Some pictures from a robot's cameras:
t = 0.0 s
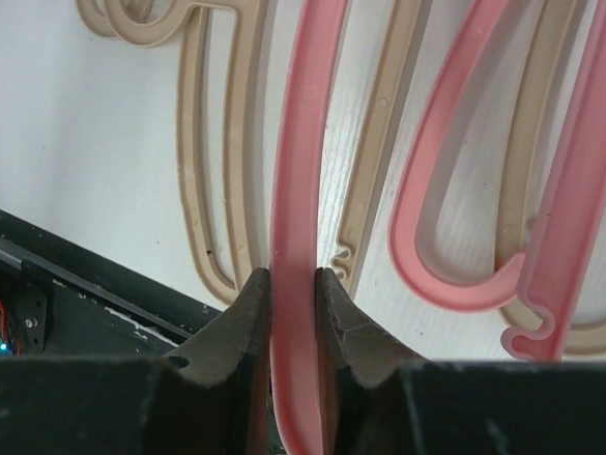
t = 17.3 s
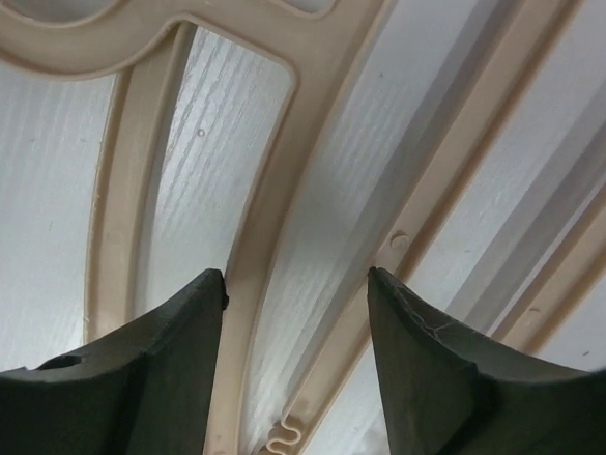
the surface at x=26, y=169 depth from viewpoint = 0.150m.
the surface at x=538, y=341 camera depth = 0.166m.
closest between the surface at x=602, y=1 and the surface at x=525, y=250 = The surface at x=602, y=1.
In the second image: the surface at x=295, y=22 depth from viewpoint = 0.131m.
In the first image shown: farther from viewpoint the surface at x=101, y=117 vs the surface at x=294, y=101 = The surface at x=101, y=117.
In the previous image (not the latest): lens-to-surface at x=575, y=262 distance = 0.198m.
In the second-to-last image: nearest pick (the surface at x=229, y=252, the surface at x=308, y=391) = The surface at x=308, y=391.
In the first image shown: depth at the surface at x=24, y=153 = 0.409m.
